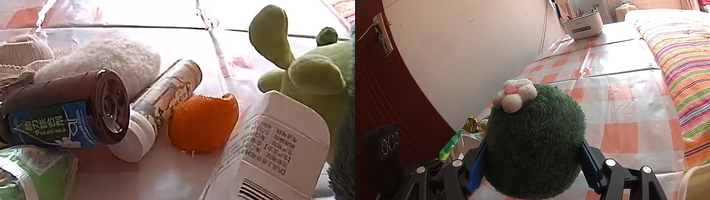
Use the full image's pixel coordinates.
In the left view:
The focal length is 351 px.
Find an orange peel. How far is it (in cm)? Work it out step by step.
Pixel: (204, 122)
Endpoints: (202, 94), (204, 153)
Span in pixels = √((204 - 202)² + (153 - 94)²) = 59 px
Actual span ≈ 4.1 cm
Distance from the camera = focal length × actual span / span in pixels = 351 × 4.1 / 59 = 24.4 cm
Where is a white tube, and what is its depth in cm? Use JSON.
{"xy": [158, 104], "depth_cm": 23.8}
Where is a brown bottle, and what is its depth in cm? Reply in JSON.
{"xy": [61, 119], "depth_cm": 17.6}
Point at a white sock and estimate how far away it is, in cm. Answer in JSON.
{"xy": [101, 59], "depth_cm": 23.5}
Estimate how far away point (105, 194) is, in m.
0.206
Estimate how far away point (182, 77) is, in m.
0.269
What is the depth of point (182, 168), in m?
0.232
